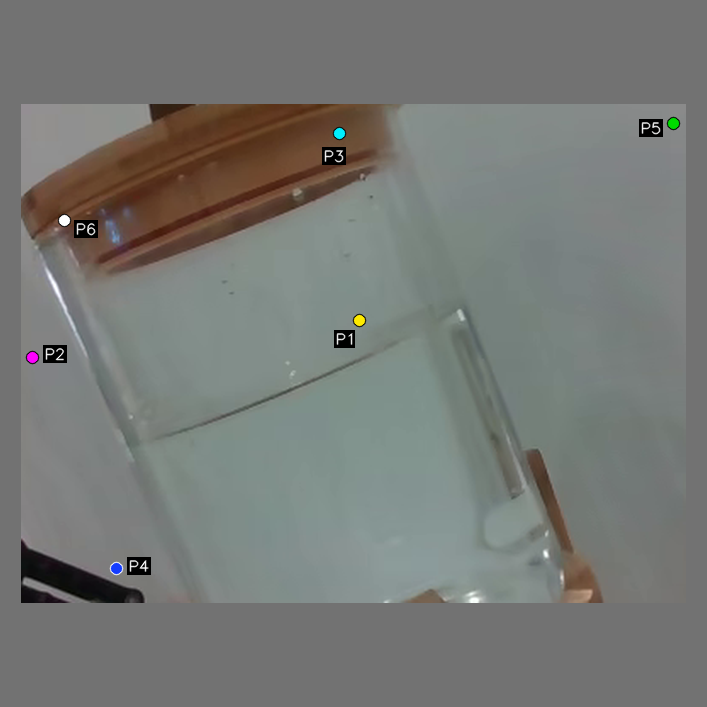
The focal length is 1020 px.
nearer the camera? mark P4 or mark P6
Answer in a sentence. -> Of the two, mark P4 and mark P6, the one nearest the camera is mark P6.
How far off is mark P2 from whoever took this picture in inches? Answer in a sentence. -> Relative to the camera, mark P2 sits at a depth of 41.6 inches.
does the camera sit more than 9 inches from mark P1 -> Yes.
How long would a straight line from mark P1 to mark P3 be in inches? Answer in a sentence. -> In the real scene, mark P1 and mark P3 are separated by 2.6 inches, point to point.
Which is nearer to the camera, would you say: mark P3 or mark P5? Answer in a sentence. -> In the comparison between mark P3 and mark P5, the closer to the camera is mark P3.
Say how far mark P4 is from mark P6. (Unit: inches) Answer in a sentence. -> Mark P4 and mark P6 sit about 30.9 inches from each other.
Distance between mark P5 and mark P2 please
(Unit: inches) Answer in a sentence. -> The actual distance between mark P5 and mark P2 is close to 30.2 inches.
